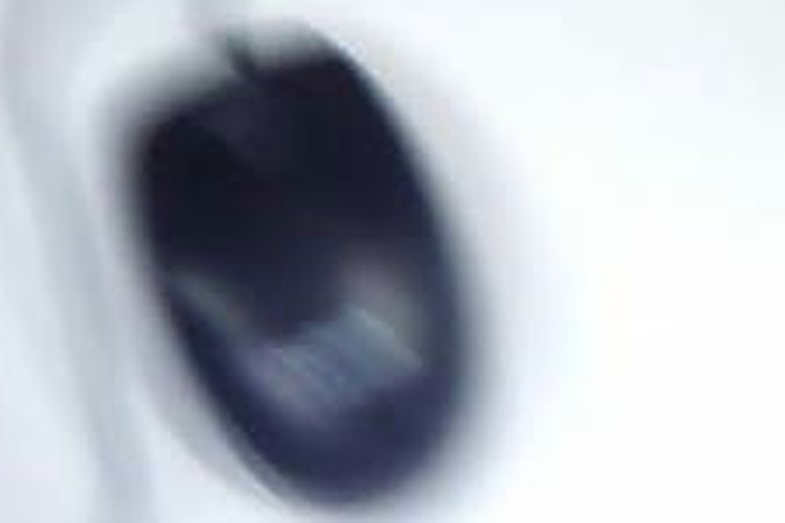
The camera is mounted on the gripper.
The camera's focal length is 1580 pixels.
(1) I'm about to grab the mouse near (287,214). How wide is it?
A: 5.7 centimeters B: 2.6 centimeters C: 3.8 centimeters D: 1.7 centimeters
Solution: A
